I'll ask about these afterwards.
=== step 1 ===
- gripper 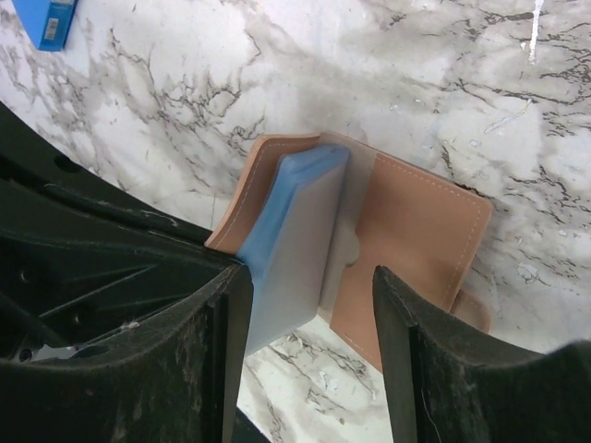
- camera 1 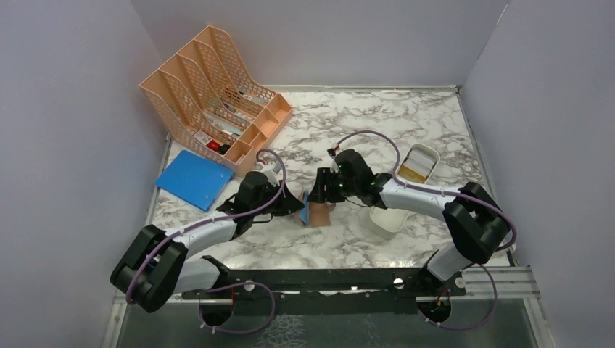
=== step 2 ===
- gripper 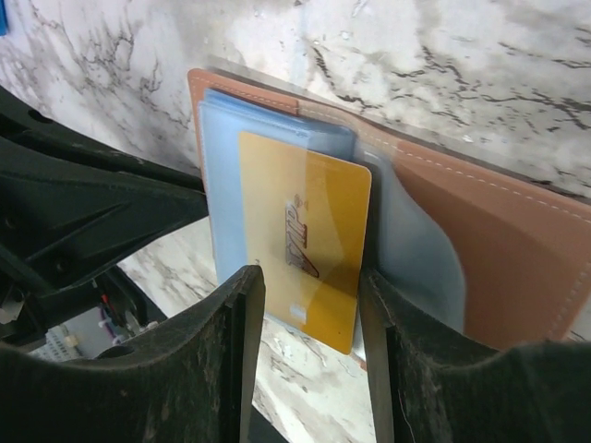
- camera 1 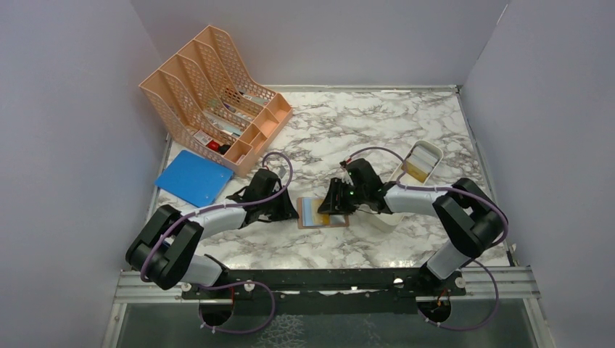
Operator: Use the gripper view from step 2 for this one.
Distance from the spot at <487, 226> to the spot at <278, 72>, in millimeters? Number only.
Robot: 90
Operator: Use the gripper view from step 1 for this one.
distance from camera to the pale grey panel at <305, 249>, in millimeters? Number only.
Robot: 185
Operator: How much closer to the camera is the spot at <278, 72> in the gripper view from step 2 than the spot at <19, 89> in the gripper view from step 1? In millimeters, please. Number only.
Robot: 304
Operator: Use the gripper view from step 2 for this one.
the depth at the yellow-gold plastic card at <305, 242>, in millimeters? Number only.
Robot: 151
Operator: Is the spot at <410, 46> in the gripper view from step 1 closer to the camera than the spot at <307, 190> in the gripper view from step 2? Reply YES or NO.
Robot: NO
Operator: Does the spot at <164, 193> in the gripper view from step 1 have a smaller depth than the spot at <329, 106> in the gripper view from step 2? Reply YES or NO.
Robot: NO
